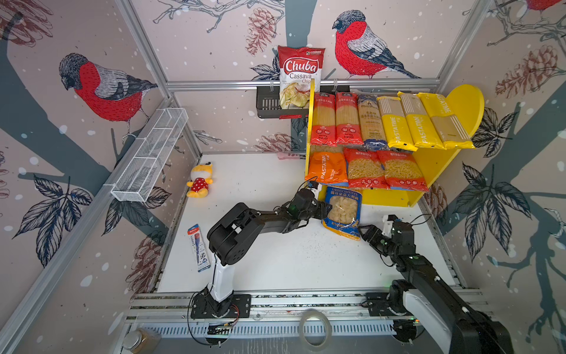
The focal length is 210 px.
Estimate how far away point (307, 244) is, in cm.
89.2
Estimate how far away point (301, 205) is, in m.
0.734
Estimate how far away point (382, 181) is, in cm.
88.5
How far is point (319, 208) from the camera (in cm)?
82.7
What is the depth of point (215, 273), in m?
0.567
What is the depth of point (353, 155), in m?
0.953
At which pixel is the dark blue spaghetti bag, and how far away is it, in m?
(373, 132), 0.690 m
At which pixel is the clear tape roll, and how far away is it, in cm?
(310, 313), 73.0 cm
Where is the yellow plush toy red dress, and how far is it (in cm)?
(201, 174), 106.2 cm
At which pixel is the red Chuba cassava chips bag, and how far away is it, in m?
(294, 92), 0.887 m
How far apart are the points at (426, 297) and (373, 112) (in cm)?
57.1
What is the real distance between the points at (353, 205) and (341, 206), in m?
0.055
